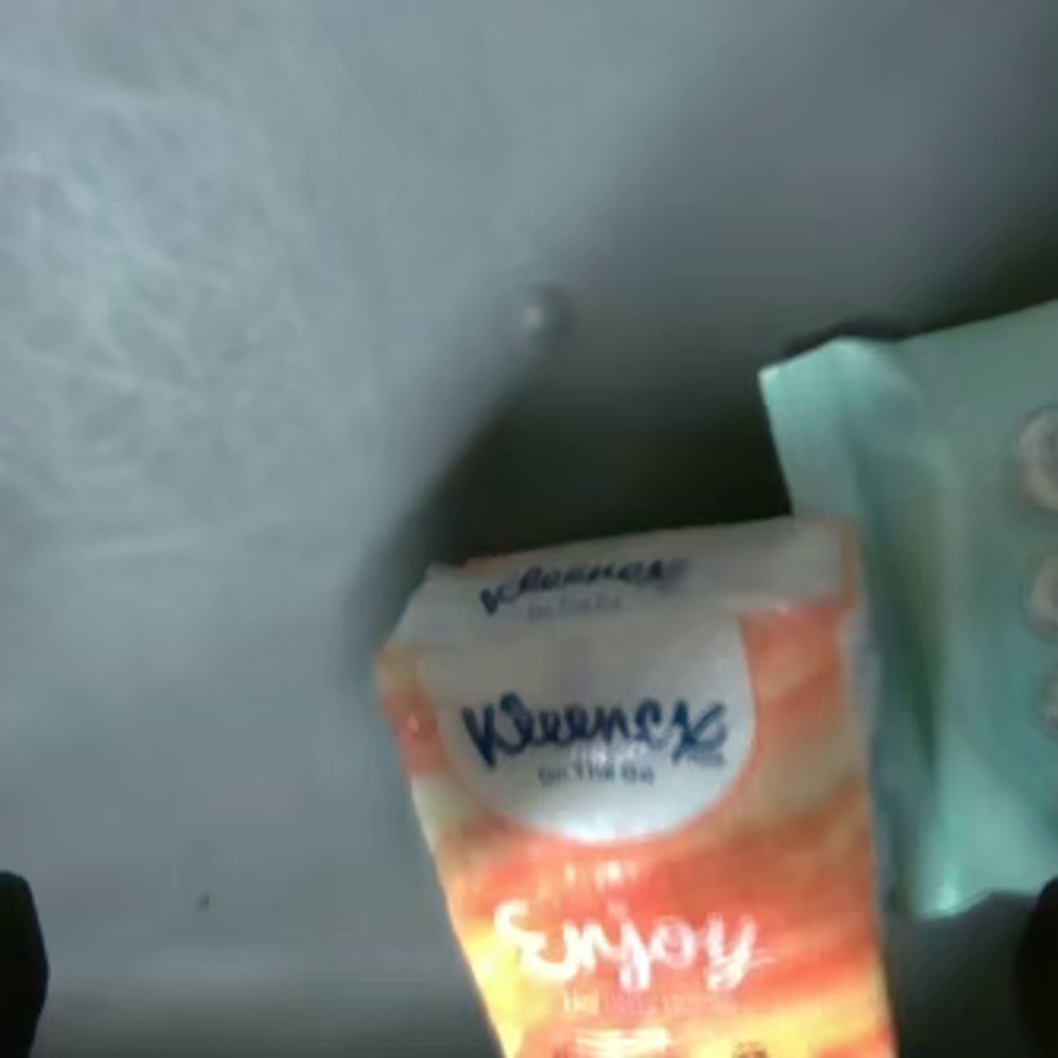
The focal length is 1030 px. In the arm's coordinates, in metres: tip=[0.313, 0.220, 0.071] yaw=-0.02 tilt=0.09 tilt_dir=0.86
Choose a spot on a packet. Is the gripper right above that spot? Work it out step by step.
Packet: pixel (622, 676)
Spot straight below the gripper: (500, 788)
Gap right in the picture ~ 0.014 m
Gap up in the picture ~ 0.014 m
Picture right, in the arm's axes = (cos(yaw), sin(yaw)) = (cos(-0.02), sin(-0.02)) = (1.000, -0.020)
Picture up, in the arm's axes = (-sin(yaw), cos(yaw)) = (0.020, 1.000)
Move = gap right * picture right + gap up * picture up = 0.014 * (1.000, -0.020) + 0.014 * (0.020, 1.000) = (0.014, 0.014) m
New position = tip + move = (0.313, 0.220) + (0.014, 0.014) = (0.327, 0.234) m
Distance to move = sqrt(0.014**2 + 0.014**2) = 0.01980 m
Lined up (within 0.02 m)? 0.01980 < 0.02, so yes
